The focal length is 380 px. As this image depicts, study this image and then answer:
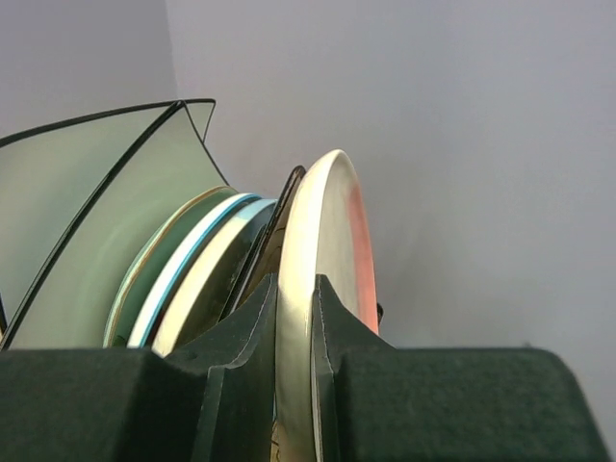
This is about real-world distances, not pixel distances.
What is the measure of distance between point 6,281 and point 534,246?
452mm

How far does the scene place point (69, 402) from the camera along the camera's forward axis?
3.1 centimetres

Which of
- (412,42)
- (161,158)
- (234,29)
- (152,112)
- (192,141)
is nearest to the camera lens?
(161,158)

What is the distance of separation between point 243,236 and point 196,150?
88mm

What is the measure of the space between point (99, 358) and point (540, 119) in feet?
1.227

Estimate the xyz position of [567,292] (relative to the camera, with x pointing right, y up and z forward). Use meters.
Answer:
(0.265, -0.061, 0.385)

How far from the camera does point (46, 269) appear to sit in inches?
8.20

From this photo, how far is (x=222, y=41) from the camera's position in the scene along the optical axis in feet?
1.822

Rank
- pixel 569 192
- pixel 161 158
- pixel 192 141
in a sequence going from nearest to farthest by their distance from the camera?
pixel 161 158
pixel 192 141
pixel 569 192

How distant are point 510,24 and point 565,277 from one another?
24.7 centimetres

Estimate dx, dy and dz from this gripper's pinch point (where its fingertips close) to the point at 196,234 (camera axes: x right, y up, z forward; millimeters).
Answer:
(-70, 19, 103)

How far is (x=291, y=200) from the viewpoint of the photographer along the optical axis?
231 mm

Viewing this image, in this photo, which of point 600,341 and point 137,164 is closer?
point 137,164

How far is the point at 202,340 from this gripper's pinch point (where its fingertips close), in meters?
0.067

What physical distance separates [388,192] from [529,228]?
0.561 feet

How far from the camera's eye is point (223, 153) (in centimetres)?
73.6

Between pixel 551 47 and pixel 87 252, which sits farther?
pixel 551 47

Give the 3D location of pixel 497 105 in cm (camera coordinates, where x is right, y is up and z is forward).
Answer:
(16.8, 11.5, 33.8)

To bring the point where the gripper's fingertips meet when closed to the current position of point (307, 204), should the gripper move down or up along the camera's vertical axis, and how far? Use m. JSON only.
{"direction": "up", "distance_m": 0.031}

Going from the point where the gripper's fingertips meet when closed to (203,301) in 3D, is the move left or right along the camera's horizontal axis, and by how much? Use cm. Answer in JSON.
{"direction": "left", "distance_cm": 6.1}

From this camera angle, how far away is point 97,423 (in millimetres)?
30

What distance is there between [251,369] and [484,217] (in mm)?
394

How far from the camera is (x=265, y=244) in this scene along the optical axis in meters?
0.219

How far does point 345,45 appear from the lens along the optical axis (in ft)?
1.366

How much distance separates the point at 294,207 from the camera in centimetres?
15.3

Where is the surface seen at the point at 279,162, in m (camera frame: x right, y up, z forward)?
(-0.051, 0.116, 0.621)

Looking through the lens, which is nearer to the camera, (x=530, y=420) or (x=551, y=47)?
(x=530, y=420)
